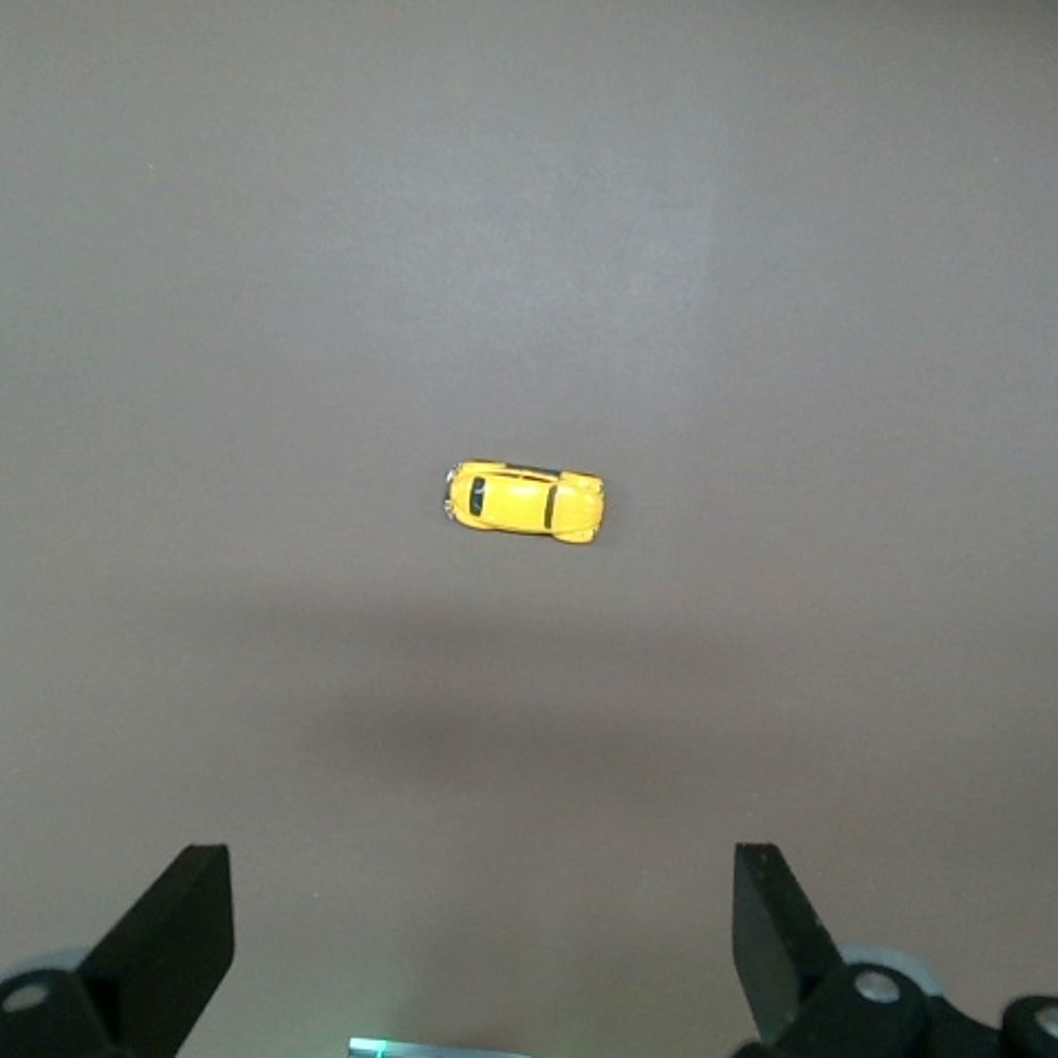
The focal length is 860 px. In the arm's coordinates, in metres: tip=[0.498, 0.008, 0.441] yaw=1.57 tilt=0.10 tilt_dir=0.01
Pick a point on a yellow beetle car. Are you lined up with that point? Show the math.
Yellow beetle car: pixel (523, 503)
Where the gripper would land: (522, 517)
Gap right in the picture: about 0.001 m
Gap up in the picture: about 0.010 m
Picture right, in the arm's axes = (cos(yaw), sin(yaw)) = (cos(1.57), sin(1.57)) = (0.001, 1.000)
Picture up, in the arm's axes = (-sin(yaw), cos(yaw)) = (-1.000, 0.001)
Move = gap right * picture right + gap up * picture up = 0.001 * (0.001, 1.000) + 0.010 * (-1.000, 0.001) = (-0.010, 0.001) m
Goal = tip + move = (0.498, 0.008) + (-0.010, 0.001) = (0.488, 0.009) m
Length of the move = sqrt((-0.010)^2 + 0.001^2) = 0.010 m
Lined up (within 0.02 m)? 0.010 < 0.02, so yes
